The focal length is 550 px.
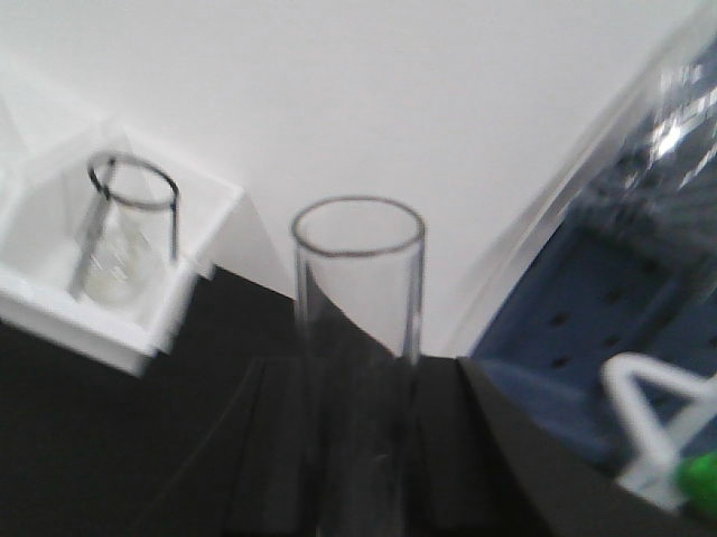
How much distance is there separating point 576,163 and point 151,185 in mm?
452

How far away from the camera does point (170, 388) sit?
523 mm

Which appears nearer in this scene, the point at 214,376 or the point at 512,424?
the point at 512,424

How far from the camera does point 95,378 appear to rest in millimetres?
493

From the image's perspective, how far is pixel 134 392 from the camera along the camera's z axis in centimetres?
50.2

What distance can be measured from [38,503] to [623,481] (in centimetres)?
46.8

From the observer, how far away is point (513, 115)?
0.590m

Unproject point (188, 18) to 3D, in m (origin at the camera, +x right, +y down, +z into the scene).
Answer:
(-0.171, -0.236, 0.569)

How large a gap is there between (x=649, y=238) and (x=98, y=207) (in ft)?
1.723

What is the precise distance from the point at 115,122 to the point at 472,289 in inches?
17.86

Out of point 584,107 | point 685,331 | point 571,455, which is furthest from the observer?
point 685,331

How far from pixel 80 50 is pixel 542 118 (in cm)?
49.3

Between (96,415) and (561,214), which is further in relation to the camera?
(561,214)

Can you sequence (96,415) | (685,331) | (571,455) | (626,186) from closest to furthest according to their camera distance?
1. (571,455)
2. (96,415)
3. (626,186)
4. (685,331)

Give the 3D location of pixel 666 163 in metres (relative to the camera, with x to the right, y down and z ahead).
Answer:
(0.289, -0.081, 0.526)

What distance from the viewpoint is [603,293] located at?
24.87 inches

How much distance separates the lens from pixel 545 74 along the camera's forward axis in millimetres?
571

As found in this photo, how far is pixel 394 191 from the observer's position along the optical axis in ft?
2.087

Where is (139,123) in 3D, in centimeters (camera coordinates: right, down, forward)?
(-24.3, -14.1, 62.2)

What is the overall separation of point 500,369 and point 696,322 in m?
0.222

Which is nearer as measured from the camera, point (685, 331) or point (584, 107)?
point (584, 107)

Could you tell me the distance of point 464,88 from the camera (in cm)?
58.1

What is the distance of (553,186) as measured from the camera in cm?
60.7
